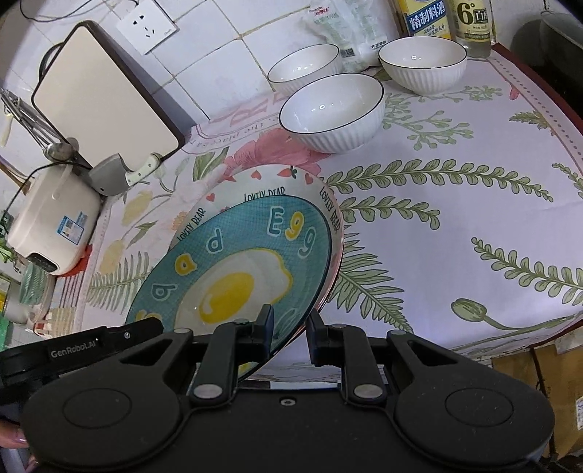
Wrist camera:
<question>Pixel [71, 284] and pixel [71, 331]: which is further from the camera?</question>
<answer>Farther: pixel [71, 284]</answer>
<question>How far is it from pixel [405, 161] over to pixel [210, 454] in mm?</question>
<answer>Around 288 millimetres, point to point.</answer>
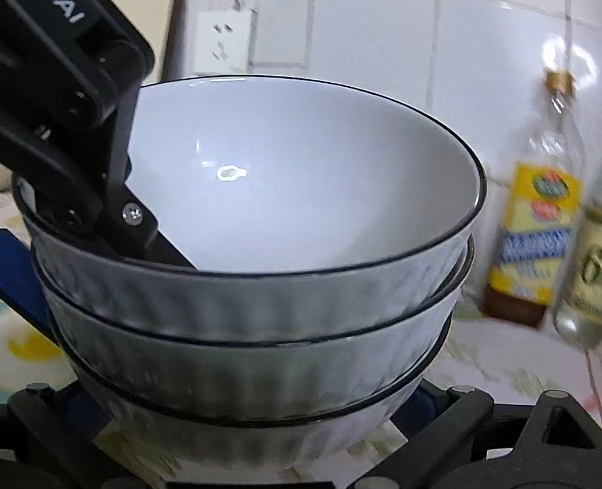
<question>Pixel [454, 431] and pixel [239, 59]: which is further from the camera?</question>
<answer>Farther: pixel [239, 59]</answer>
<question>How far is it from pixel [405, 197] over to pixel [547, 124] in mm?</question>
<answer>Around 344 millimetres, point to point.</answer>
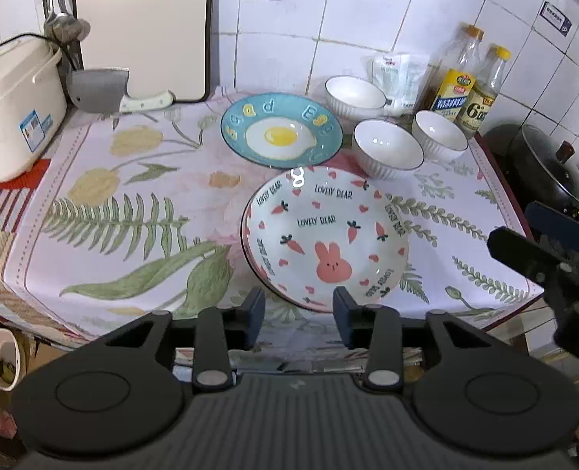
<question>Pixel [273, 317] and pixel [324, 162]: which is further from the camera?</question>
<answer>Farther: pixel [324, 162]</answer>
<question>How far is it from pixel [176, 277] over to pixel [130, 295] in mm?</question>
<answer>Around 64 millimetres, point to point.</answer>
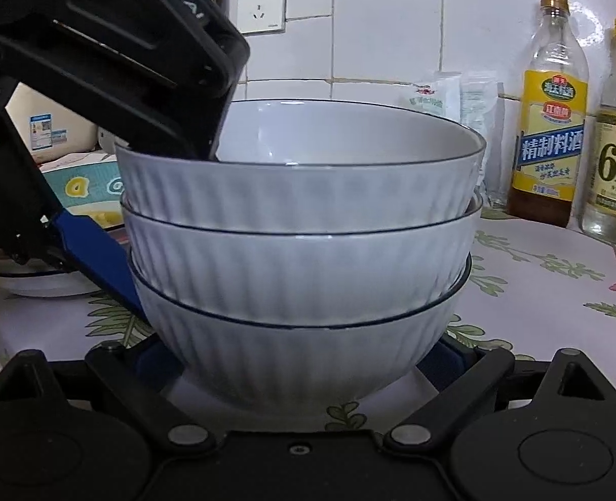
<question>Pixel [131, 324] and pixel [449, 249]: which is further from the camera?</question>
<answer>Farther: pixel [131, 324]</answer>
<question>How far is it from pixel [135, 67] over to pixel [309, 44] in mm?</question>
<answer>Around 487 millimetres, point to point.</answer>
